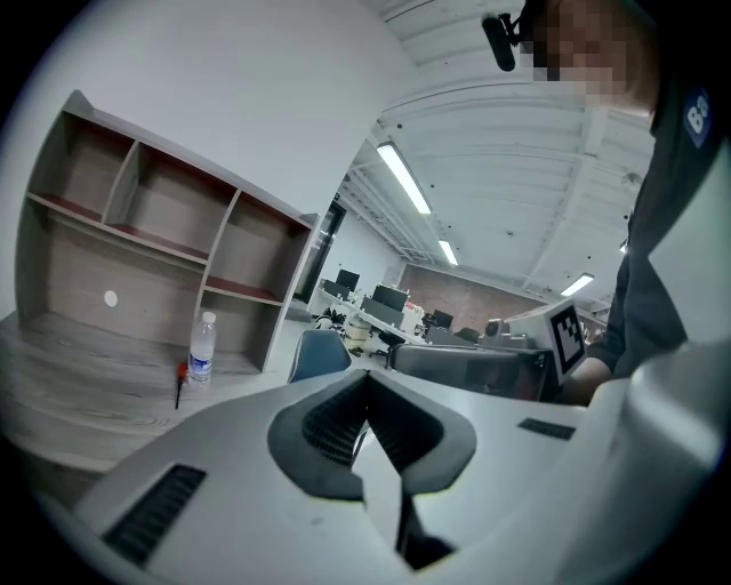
The spot at pixel column 505, row 181 is how far from the camera? Answer in cm. Tell me briefly.

Looks like 144 centimetres.

The spot at pixel column 428, row 152 is how far from the camera? Answer in cm. Tell me briefly.

Looks like 157 centimetres.

The spot at pixel column 476, row 246 is how far from the camera? Answer in cm. Tell me briefly.

Looks like 314 centimetres.

The spot at pixel column 406, row 280 is how far from the camera? Answer in cm. Tell me briefly.

Looks like 508 centimetres.

The spot at pixel column 446, row 176 is how far from the camera? Answer in cm. Tell me briefly.

Looks like 187 centimetres.

The spot at pixel column 308, row 190 is how far from the camera? Answer in cm. Tell me briefly.

Looks like 60 centimetres.

